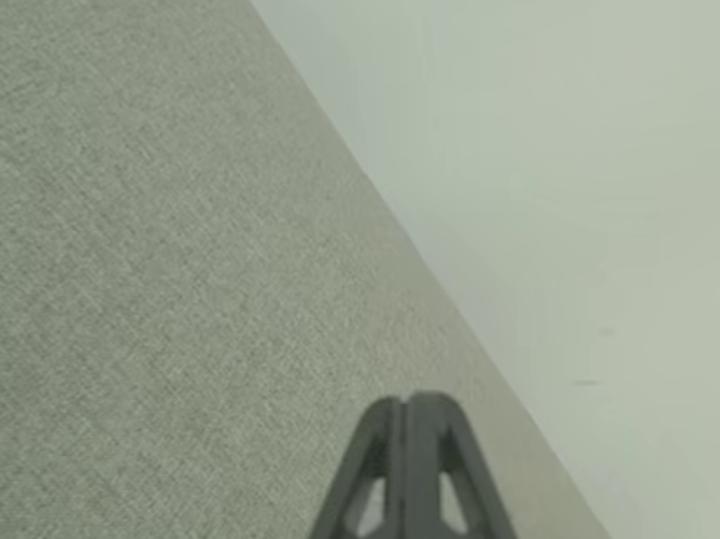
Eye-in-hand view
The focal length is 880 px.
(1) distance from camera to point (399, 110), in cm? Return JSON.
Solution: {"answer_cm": 63.3}
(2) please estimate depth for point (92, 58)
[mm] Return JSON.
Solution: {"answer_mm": 325}
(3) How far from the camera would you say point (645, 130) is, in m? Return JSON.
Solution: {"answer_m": 0.615}
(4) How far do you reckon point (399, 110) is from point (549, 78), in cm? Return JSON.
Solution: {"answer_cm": 10.4}
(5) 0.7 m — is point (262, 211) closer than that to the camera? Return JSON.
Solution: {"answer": true}
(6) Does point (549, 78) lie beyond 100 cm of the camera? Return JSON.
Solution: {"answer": false}
